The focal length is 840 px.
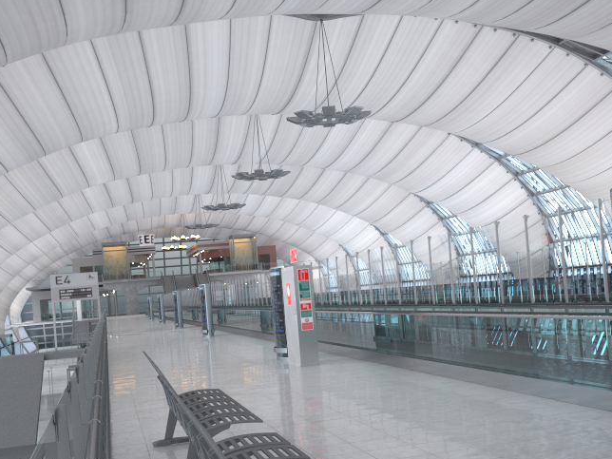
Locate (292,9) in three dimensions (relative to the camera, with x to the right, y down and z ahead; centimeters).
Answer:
(-51, -837, 3269)

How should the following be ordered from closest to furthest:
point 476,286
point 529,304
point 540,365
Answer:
1. point 540,365
2. point 529,304
3. point 476,286

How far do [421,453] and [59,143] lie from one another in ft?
137

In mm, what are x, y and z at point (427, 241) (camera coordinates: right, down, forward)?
(2351, 241, 16251)

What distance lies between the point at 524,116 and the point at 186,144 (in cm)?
2491

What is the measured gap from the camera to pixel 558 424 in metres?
7.25

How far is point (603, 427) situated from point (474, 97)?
4202 cm

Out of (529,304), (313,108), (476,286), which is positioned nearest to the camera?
(529,304)

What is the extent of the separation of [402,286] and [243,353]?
14.2 feet

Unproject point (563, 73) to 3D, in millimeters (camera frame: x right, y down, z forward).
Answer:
(13887, -8408, 45337)

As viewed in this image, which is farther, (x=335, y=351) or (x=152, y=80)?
(x=152, y=80)

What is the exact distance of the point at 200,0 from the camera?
95.4ft

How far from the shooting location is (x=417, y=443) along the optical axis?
6.96 metres

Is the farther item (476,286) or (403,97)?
(403,97)

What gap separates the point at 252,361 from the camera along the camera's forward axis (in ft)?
56.4

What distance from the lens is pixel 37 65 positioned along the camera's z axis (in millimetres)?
38775

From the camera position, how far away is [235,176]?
57.1 metres

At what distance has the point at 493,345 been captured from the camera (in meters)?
10.2

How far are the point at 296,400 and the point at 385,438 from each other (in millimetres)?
3234

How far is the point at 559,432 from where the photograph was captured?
686cm

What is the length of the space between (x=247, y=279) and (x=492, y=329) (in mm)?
27413

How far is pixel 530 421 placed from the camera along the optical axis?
7.51 m

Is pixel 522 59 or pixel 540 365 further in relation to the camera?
pixel 522 59
